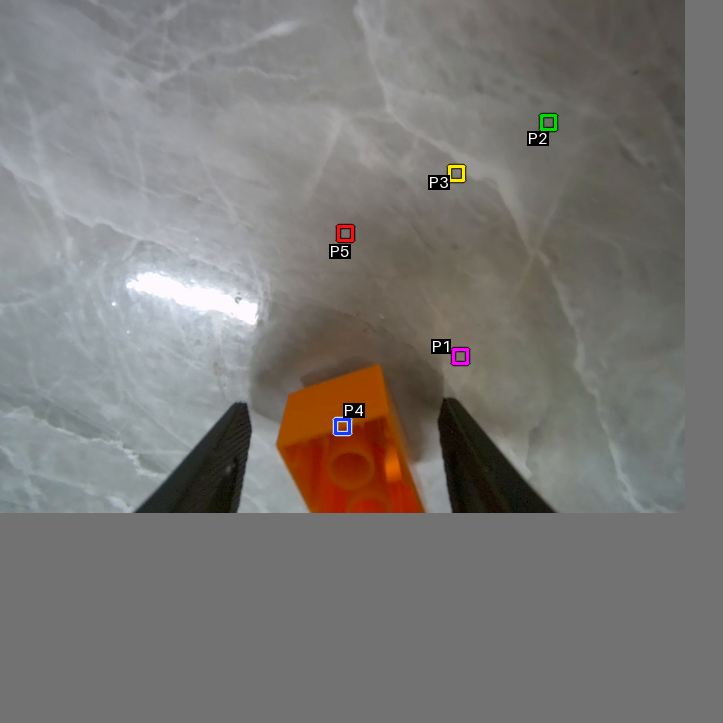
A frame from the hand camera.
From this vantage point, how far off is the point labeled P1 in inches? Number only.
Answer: 3.8
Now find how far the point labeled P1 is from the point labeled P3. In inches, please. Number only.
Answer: 2.2
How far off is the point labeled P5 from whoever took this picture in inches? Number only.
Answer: 3.4
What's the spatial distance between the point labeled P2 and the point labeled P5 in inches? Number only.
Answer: 2.4
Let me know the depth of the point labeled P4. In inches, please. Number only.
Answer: 3.1
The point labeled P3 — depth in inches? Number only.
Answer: 3.3
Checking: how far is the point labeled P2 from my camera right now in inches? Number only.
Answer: 3.1
